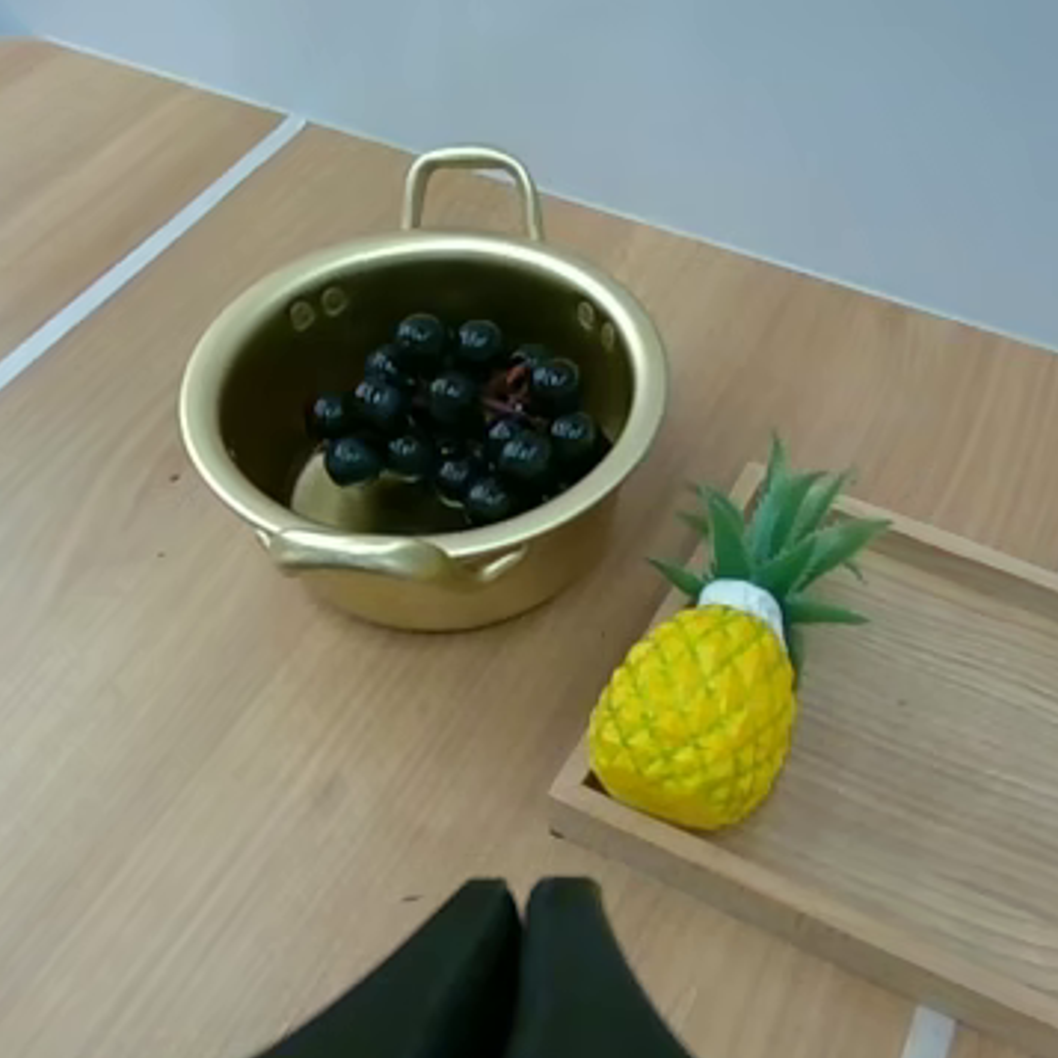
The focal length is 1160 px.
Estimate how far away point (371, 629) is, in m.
0.422
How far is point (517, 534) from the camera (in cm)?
35.9
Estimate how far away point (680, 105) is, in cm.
51.4
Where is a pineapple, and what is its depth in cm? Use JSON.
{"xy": [691, 724], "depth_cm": 32.6}
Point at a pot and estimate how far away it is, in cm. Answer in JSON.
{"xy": [383, 552], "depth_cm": 32.5}
